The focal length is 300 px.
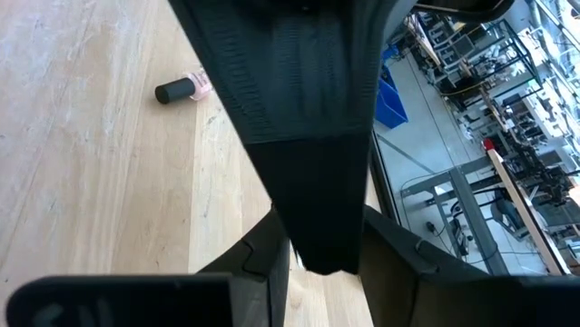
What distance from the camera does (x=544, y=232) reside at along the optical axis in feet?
6.653

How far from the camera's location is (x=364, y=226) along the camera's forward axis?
0.282 ft

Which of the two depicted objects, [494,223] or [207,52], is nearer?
[207,52]

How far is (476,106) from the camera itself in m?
4.853

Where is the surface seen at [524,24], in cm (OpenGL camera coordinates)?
(357.2, 212.6, -444.4)

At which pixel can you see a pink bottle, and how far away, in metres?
(181, 87), 0.244 metres

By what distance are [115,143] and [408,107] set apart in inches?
172.77

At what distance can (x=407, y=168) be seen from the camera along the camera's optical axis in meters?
3.096

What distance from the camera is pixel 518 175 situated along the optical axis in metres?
2.356

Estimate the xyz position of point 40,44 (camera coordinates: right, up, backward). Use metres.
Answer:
(-0.164, 0.078, -0.192)

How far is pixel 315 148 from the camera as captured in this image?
6.2 cm

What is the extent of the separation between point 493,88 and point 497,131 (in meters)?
0.707

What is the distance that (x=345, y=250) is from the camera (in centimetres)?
7.6

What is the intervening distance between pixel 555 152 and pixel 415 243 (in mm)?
5486

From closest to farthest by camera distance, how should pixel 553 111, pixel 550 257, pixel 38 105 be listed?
pixel 38 105, pixel 550 257, pixel 553 111

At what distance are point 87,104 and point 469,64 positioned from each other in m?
5.953

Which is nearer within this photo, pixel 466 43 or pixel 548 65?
pixel 548 65

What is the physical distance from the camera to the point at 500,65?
4665 millimetres
